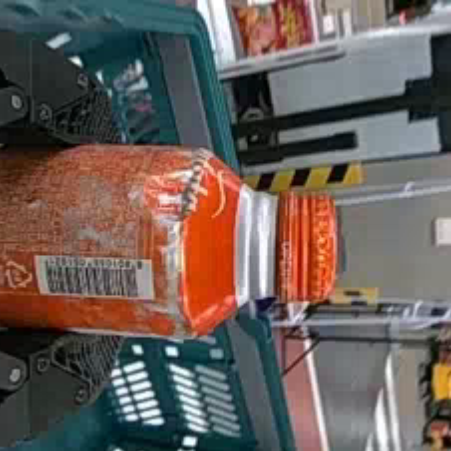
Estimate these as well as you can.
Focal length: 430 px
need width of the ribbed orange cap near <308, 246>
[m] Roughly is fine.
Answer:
0.02 m or so.
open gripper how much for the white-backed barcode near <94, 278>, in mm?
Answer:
Maybe 12 mm.
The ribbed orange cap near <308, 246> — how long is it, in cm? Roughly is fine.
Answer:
Roughly 4 cm.
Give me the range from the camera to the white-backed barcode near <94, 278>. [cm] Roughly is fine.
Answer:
That's 12 cm.
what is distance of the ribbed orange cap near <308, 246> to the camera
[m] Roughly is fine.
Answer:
Looks like 0.14 m.
